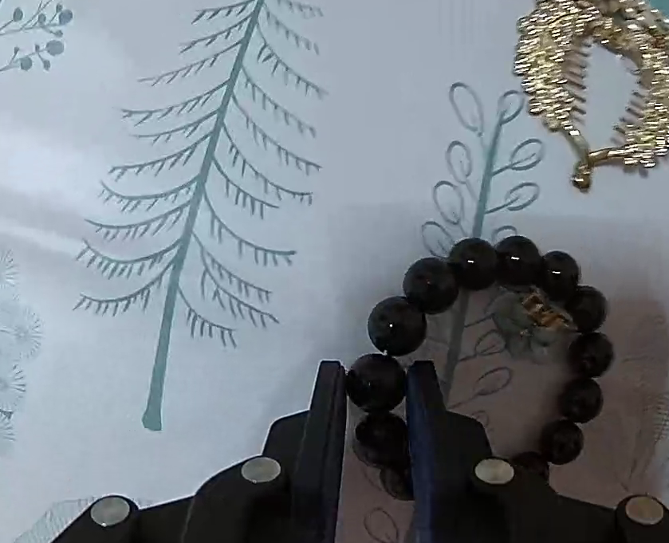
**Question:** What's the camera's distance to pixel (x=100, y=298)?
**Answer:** Approx. 132 millimetres.

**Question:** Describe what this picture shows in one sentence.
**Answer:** A black two-jawed gripper is closed around part of a dark beaded bracelet on a pale surface printed with green plant designs, with a shiny gold ornament lying at the upper right.

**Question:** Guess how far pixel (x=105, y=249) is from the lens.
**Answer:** Approx. 133 millimetres.

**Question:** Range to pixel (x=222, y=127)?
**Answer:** Approx. 138 millimetres.

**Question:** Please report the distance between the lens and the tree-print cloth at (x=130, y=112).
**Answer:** Approx. 134 millimetres.

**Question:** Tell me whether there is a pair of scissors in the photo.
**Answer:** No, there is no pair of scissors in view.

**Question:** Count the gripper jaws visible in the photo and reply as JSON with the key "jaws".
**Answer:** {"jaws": 2}

